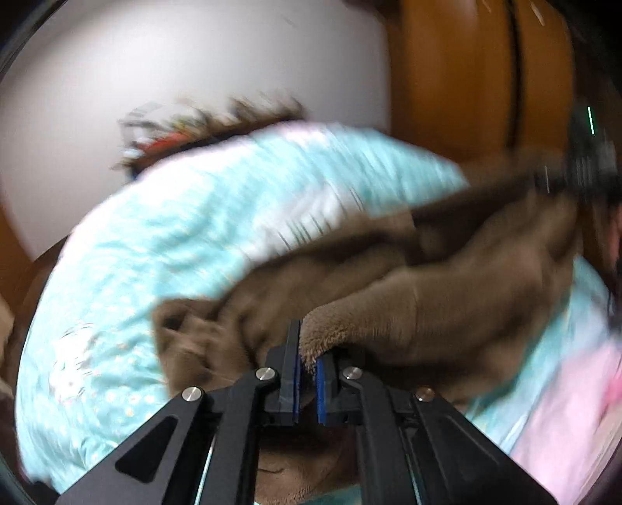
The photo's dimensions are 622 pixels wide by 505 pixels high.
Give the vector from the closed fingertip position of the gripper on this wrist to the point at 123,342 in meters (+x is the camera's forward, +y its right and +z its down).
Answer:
(0.135, -0.270, 0.079)

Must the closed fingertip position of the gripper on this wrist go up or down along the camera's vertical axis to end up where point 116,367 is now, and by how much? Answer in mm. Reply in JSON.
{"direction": "down", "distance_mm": 108}

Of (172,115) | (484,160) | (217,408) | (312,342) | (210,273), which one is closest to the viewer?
(217,408)

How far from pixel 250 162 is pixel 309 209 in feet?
1.433

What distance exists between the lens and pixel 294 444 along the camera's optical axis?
0.347 feet

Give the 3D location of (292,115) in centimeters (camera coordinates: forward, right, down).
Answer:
(240.2, -16.2, -173.3)

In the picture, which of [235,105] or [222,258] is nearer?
[222,258]

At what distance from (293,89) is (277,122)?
2.060 feet

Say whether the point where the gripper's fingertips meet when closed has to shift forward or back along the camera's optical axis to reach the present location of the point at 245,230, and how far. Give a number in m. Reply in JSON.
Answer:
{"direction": "forward", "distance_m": 0.306}

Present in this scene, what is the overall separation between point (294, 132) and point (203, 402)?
1.179 metres

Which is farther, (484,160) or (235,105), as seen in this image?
(235,105)

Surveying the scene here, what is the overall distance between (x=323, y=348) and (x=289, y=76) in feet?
9.663

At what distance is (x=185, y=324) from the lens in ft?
0.879

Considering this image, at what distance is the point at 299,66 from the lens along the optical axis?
203.8 cm

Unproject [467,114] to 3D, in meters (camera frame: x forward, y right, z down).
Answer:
(1.201, 1.189, -1.109)

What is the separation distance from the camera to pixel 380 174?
0.525m

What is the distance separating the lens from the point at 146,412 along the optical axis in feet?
0.643

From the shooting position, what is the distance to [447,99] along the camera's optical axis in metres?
1.303

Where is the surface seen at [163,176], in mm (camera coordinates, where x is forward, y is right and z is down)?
(831, -599, -372)

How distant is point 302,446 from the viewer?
10.5 centimetres

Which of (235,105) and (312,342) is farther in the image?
(235,105)

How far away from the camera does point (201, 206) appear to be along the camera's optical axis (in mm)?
500

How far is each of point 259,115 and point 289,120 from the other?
581mm

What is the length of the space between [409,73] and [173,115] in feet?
7.714

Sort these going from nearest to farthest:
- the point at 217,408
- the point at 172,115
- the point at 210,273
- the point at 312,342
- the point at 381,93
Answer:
the point at 217,408 → the point at 312,342 → the point at 210,273 → the point at 172,115 → the point at 381,93

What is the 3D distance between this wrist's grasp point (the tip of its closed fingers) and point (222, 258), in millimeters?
332

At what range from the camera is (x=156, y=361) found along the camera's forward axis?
25.7 cm
